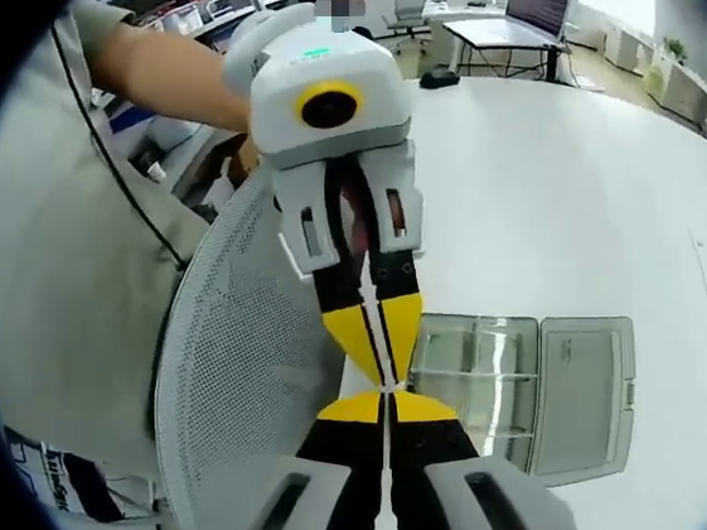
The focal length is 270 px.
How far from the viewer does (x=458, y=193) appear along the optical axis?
0.35m

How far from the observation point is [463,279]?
287 millimetres

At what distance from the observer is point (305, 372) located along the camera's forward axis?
296 mm

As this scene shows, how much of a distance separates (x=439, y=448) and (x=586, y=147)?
545 millimetres

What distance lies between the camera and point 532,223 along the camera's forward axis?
0.29 metres

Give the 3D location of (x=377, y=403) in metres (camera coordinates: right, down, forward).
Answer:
(0.008, 0.052, 0.091)

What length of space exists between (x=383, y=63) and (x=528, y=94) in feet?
2.03

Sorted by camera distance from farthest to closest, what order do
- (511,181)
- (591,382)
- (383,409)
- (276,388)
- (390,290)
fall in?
(511,181) → (276,388) → (591,382) → (390,290) → (383,409)

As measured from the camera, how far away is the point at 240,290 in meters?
0.27

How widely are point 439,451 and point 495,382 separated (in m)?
0.21

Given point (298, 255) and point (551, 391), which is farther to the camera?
point (551, 391)

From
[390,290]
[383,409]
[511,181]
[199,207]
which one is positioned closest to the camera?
[383,409]

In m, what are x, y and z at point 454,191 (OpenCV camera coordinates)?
(0.142, -0.107, 0.351)

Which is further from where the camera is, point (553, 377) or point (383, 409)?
point (553, 377)

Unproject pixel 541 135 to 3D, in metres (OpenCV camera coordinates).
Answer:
(0.334, -0.242, 0.354)

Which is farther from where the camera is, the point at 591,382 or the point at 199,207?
the point at 199,207

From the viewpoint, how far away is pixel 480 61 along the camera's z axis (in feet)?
5.61

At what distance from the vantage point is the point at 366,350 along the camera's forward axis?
129 millimetres

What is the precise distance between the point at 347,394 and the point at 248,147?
136.3 cm

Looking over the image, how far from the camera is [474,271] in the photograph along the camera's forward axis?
287mm

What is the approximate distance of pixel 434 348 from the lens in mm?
261

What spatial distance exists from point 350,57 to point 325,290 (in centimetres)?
10.5

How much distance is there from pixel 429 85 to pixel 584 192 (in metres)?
0.44
